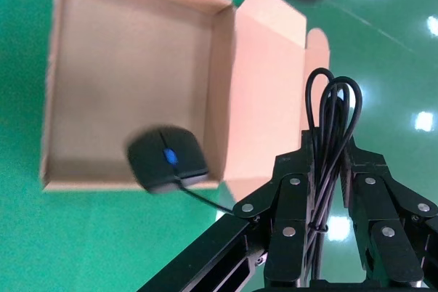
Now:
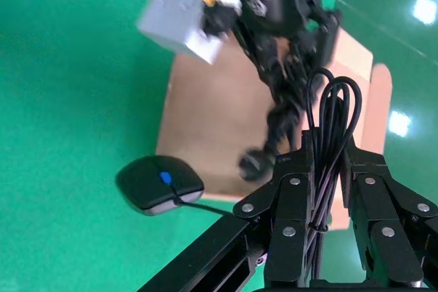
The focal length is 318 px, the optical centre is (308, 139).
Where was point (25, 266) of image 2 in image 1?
out of view
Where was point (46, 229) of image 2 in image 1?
out of view
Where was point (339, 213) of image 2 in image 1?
hidden
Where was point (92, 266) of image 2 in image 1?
out of view
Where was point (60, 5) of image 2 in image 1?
out of view
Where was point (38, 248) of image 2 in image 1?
out of view
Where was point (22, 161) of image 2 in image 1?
out of view
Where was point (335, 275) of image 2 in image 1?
hidden
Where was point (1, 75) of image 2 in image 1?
out of view
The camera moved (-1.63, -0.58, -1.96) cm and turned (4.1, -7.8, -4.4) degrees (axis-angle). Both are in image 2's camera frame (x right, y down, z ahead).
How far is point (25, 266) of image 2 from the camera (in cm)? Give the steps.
Same point in image 1: out of view, so can't triangulate
Depth ≈ 32.8 cm
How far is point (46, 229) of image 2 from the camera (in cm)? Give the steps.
Same point in image 1: out of view, so can't triangulate
Depth ≈ 33.7 cm
